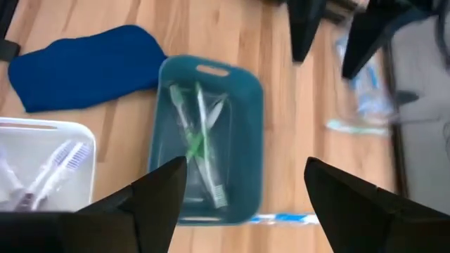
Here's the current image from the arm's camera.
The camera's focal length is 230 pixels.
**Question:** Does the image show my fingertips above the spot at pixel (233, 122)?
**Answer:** No.

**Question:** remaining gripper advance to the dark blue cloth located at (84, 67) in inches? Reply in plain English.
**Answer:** Estimated 8.5 inches.

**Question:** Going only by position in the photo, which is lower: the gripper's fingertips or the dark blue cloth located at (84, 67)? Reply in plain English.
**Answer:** The gripper's fingertips are lower in the photo.

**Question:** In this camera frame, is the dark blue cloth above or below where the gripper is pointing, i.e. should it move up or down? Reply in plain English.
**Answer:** That's a move up.

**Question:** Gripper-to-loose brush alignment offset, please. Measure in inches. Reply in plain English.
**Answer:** Slide 3.2 inches right and 8.7 inches down.

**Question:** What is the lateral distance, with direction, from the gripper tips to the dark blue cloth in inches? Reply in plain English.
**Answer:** It's 7.8 inches left.

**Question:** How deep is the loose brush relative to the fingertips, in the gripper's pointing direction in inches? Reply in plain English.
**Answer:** The loose brush is 8.1 inches ahead.

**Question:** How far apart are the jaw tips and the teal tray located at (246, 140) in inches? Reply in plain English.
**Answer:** Close to 9.1 inches.

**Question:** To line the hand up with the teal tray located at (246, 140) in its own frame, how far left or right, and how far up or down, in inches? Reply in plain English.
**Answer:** You'd move 0.8 inches right and 3.3 inches down.

